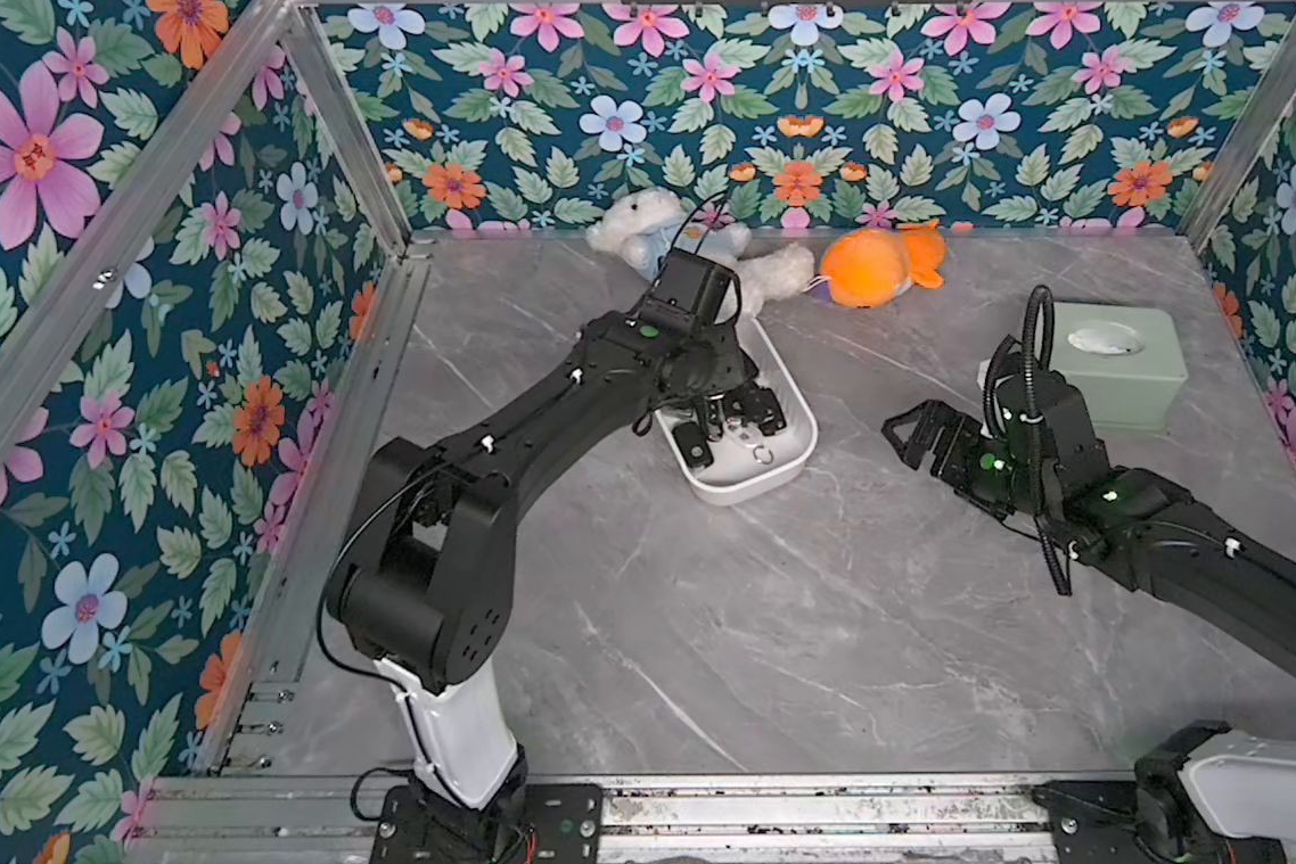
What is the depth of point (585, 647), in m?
0.861
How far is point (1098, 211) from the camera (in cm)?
123.7
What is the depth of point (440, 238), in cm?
125.5
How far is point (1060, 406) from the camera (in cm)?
64.3
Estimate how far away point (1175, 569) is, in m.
0.561
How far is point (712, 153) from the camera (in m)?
1.159
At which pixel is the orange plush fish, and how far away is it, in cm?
(866, 268), 109.1 cm
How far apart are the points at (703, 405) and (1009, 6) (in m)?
0.602
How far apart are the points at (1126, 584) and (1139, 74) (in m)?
0.712
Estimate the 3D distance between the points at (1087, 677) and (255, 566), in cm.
90.8
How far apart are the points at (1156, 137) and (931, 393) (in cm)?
47.9
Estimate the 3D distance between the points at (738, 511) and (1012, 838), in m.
0.405
